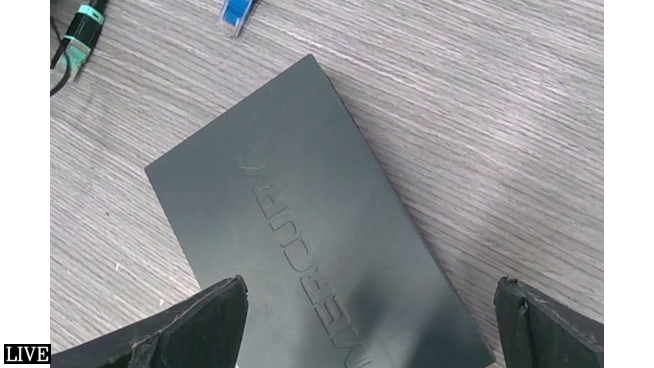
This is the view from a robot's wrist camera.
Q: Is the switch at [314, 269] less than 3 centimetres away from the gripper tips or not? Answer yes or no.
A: no
